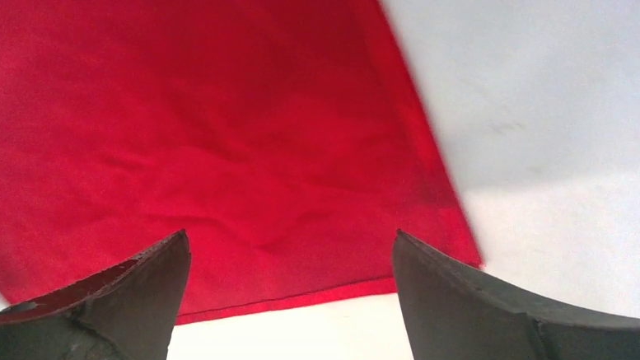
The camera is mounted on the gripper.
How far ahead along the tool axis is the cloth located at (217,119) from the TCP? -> 5.8 centimeters
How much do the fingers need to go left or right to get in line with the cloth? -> left: 3.6 centimeters
